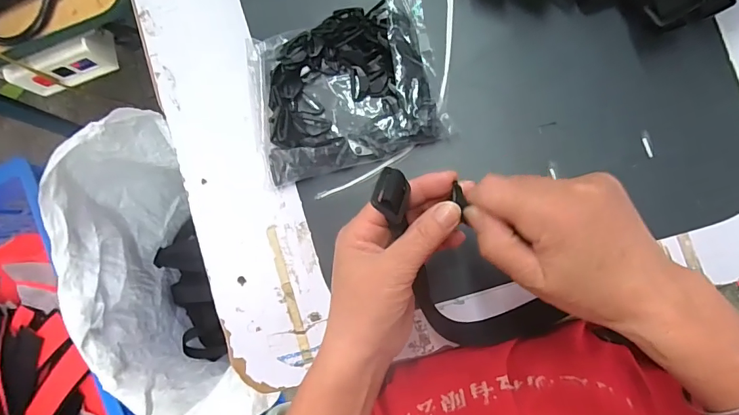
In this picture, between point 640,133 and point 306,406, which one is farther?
point 640,133

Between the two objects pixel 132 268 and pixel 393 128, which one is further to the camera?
pixel 132 268

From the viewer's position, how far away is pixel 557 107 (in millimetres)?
370

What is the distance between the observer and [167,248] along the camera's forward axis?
71.1 cm

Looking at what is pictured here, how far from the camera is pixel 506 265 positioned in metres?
0.247

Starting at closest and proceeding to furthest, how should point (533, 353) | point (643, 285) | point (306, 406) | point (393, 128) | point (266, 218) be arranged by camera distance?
point (643, 285) < point (306, 406) < point (533, 353) < point (393, 128) < point (266, 218)

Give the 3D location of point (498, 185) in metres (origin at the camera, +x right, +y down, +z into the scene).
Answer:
(0.073, -0.012, 0.241)

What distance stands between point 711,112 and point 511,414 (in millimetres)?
292

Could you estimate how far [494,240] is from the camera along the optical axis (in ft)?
0.812

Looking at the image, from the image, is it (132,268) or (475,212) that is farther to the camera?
(132,268)

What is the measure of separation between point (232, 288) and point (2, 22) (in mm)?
373

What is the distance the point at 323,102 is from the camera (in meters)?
0.407

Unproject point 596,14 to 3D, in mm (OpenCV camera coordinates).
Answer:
(194, -165, 367)

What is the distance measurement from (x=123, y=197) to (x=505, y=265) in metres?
0.554

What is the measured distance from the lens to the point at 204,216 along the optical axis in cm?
42.1

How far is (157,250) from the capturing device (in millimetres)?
694

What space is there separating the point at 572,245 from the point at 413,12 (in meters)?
0.255

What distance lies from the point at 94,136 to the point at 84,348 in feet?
0.877

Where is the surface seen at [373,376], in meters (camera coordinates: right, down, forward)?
(0.003, 0.107, 0.264)

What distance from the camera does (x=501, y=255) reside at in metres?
0.247

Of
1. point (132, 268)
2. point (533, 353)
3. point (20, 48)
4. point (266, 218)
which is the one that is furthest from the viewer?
point (132, 268)

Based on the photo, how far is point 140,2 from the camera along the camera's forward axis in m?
0.445

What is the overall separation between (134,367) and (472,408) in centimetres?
46.4
